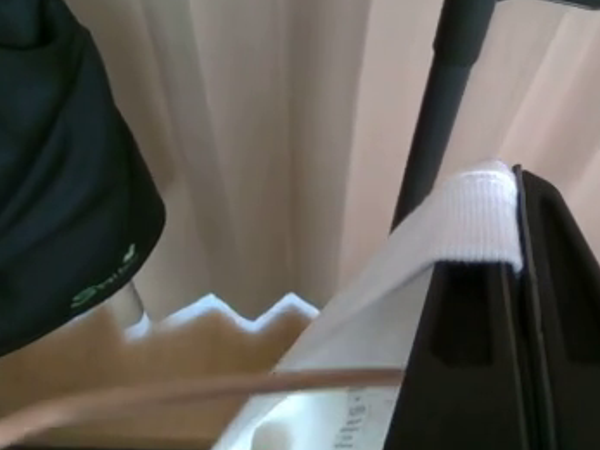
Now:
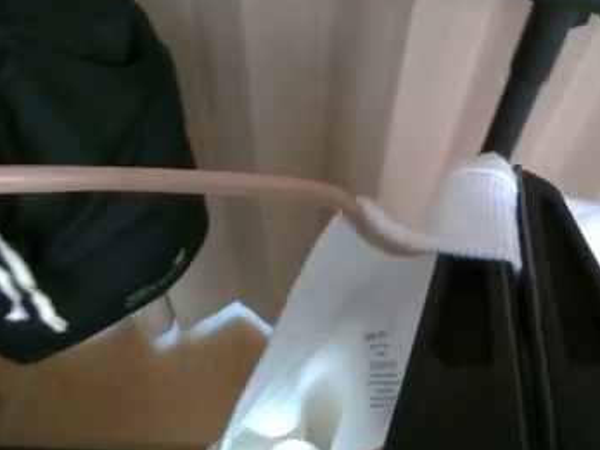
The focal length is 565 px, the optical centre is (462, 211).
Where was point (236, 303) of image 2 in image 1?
[209, 295]
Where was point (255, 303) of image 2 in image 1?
[228, 296]
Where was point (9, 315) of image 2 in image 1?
out of view
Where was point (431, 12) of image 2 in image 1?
out of view
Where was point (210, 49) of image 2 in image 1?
[159, 31]
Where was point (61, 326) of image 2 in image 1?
out of view
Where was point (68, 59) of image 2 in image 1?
out of view
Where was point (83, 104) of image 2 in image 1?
out of view
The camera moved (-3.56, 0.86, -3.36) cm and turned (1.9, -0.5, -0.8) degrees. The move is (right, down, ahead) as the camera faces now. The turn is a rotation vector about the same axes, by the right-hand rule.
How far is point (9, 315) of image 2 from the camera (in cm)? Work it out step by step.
In image 1: out of view, so can't triangulate
Depth ~ 48.7 cm
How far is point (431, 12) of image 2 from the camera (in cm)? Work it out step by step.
In image 1: out of view, so can't triangulate
Depth ~ 71.2 cm
